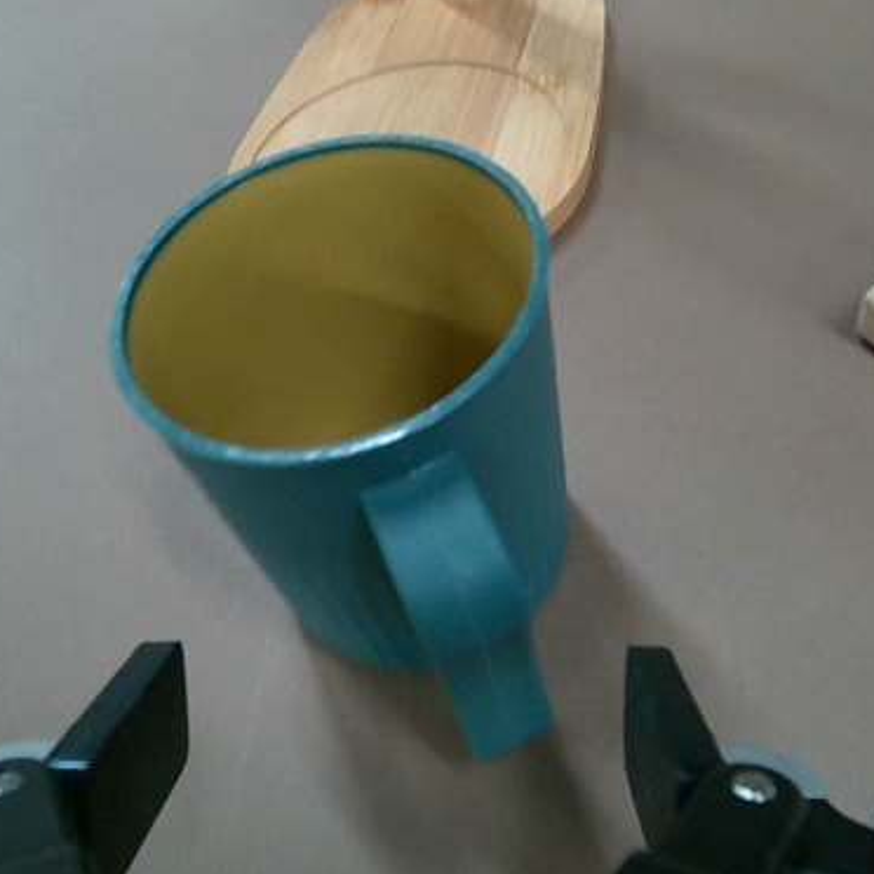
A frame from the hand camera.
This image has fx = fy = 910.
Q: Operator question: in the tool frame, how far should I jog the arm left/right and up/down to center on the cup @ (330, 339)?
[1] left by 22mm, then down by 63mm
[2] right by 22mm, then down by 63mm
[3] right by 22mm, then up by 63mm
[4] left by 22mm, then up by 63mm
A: 4
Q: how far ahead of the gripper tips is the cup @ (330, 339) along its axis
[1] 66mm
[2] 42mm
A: 1
